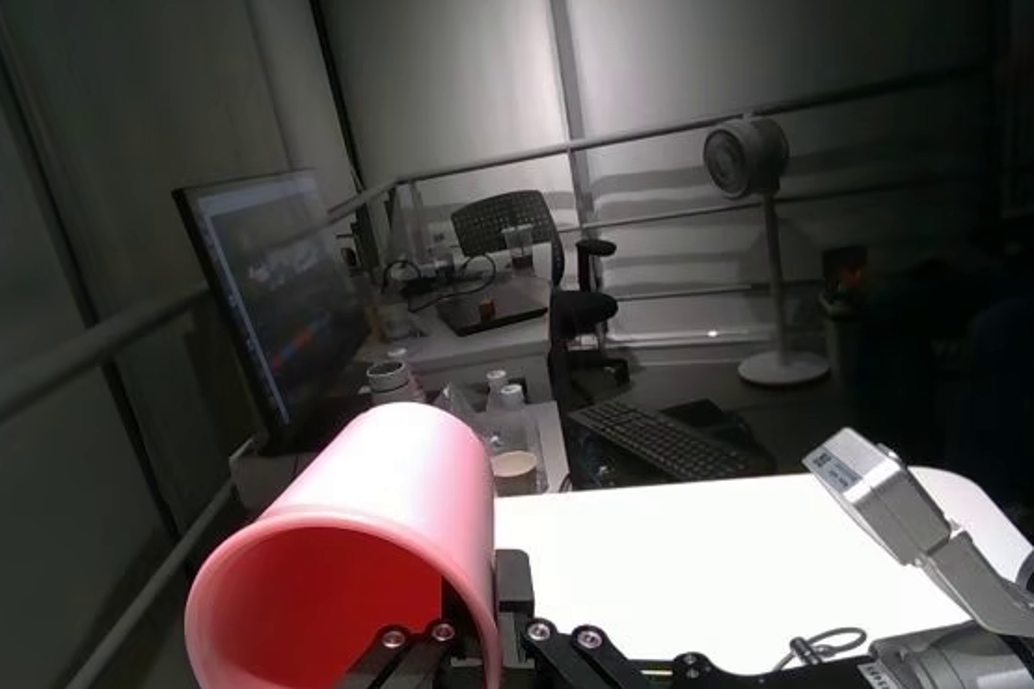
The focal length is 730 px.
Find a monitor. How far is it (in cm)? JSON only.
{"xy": [263, 241], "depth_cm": 113.9}
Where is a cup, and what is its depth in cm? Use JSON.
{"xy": [513, 468], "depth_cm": 108.4}
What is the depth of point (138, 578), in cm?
128.5
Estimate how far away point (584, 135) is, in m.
3.027
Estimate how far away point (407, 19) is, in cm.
304.1
